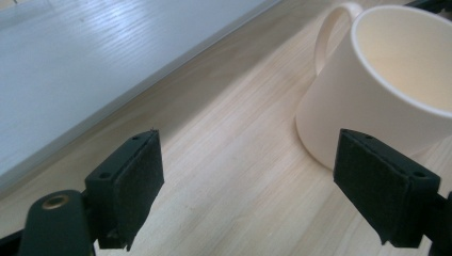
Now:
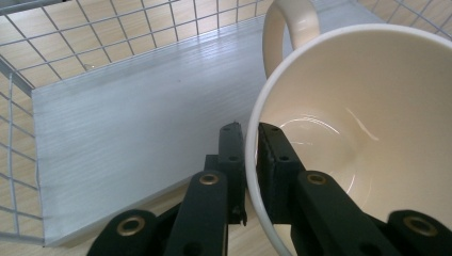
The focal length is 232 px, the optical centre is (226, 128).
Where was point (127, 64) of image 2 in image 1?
[12, 13]
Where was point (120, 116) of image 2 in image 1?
[22, 63]
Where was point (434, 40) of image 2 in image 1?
out of view
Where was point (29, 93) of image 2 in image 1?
out of view
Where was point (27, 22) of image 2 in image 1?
out of view
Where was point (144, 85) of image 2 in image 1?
[42, 31]
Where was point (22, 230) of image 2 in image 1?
out of view
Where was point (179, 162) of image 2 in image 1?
[104, 89]
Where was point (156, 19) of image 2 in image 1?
out of view
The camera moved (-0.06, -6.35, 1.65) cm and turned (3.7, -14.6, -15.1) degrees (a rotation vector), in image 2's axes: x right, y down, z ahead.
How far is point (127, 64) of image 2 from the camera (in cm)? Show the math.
Same point in image 1: (12, 13)
Lens distortion: small
With the camera's turn undone = (12, 13) rotated by (-3.7, 14.6, 15.1) degrees = (133, 12)
Parallax in y = 12 − 64 = -52 px
Pixels from centre = 12 − 128 = -116 px
Depth = (focal length × move down − pixels from centre × move ahead) ÷ parallax = (232 × (-6.35) − (-116) × 1.65) ÷ (-52) = (-1473.2 − (-191.4)) ÷ (-52) = -1281.8 ÷ (-52) = 24.6 cm
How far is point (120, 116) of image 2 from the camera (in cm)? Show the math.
Same point in image 1: (22, 63)
Lens distortion: small
With the camera's turn undone = (22, 63) rotated by (-3.7, 14.6, 15.1) degrees = (128, 52)
Parallax in y = 52 − 116 = -64 px
Pixels from centre = 52 − 128 = -76 px
Depth = (focal length × move down − pixels from centre × move ahead) ÷ parallax = (232 × (-6.35) − (-76) × 1.65) ÷ (-64) = (-1473.2 − (-125.4)) ÷ (-64) = -1347.8 ÷ (-64) = 21.1 cm
